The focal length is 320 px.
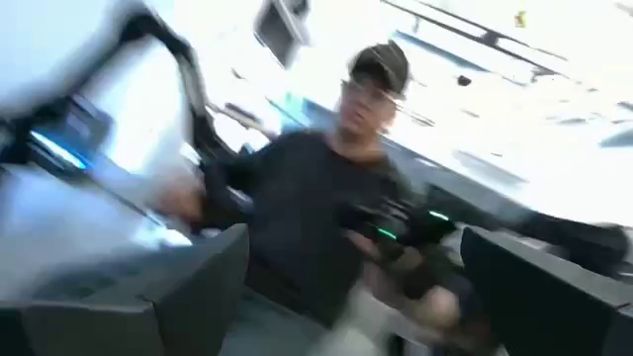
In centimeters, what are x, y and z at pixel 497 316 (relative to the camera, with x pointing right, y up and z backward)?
(4.7, -3.5, -8.3)

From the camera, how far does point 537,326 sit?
0.07 meters

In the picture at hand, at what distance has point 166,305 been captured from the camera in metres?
0.06

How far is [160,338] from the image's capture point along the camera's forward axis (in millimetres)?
60

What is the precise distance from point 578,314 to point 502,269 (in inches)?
0.81

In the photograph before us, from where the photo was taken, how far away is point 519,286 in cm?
7.4

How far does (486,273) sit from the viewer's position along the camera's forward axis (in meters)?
0.09

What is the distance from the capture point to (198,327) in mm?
75

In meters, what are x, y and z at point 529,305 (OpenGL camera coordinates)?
(0.047, -0.028, -0.072)

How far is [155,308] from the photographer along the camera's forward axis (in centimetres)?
5.8

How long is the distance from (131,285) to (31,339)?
27 mm

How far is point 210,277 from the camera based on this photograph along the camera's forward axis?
0.08 m

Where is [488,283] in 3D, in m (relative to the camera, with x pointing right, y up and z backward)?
(0.046, -0.028, -0.086)

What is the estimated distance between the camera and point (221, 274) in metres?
0.09

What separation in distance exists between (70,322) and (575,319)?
8.4 cm

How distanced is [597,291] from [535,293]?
11mm

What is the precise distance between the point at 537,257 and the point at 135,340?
0.09 m
